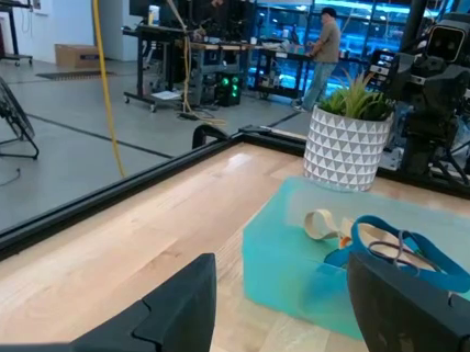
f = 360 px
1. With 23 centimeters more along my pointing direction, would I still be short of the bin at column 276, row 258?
nope
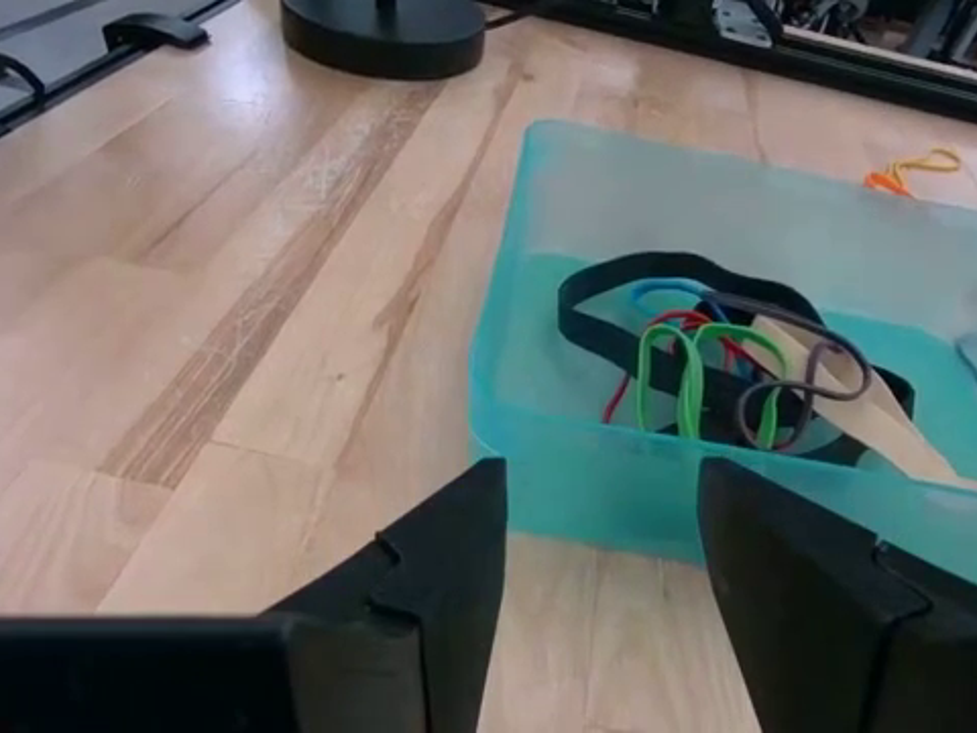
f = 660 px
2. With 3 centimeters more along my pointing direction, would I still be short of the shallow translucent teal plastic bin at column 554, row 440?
yep
